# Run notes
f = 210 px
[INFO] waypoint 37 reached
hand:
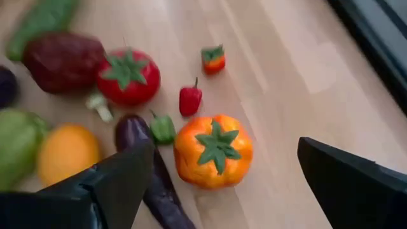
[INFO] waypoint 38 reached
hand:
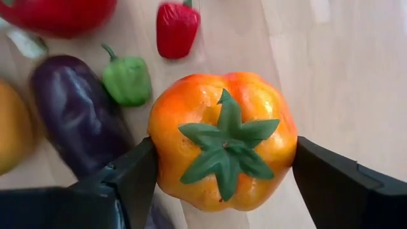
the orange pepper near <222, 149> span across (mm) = 66
